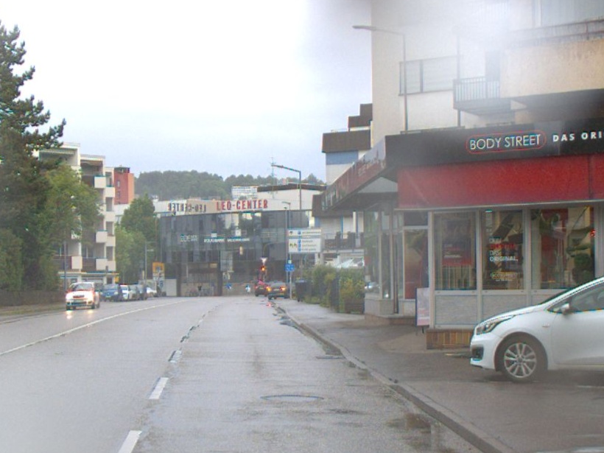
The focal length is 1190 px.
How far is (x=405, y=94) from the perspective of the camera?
51.9 meters

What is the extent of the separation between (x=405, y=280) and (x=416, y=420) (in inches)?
720

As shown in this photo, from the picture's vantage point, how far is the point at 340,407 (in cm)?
1384

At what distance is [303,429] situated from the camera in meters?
11.8

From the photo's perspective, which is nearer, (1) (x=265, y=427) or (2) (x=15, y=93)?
(1) (x=265, y=427)

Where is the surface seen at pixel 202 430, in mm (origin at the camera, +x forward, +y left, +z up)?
(11771, 998, -1935)

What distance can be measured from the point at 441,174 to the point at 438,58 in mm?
30137

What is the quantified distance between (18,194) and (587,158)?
5414 centimetres

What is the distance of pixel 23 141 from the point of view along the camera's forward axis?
68.8 meters

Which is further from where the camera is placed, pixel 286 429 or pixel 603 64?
pixel 603 64

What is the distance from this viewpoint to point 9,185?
66.5 meters

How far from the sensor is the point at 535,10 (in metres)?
22.2

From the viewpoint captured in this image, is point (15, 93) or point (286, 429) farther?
point (15, 93)

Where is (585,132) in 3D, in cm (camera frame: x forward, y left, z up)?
(2016, -475, 148)

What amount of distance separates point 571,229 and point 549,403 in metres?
12.0

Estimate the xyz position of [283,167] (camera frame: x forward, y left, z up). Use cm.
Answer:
(7778, 119, 364)

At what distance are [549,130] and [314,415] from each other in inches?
360

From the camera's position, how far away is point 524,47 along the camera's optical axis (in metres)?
20.8

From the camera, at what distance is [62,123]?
68.6m

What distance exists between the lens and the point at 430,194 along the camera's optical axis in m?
21.7

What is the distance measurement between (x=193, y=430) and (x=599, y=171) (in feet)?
35.4

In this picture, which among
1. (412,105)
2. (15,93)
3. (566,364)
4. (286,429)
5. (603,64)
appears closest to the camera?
(286,429)

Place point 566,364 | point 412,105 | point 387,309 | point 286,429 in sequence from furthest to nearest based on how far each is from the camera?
1. point 412,105
2. point 387,309
3. point 566,364
4. point 286,429
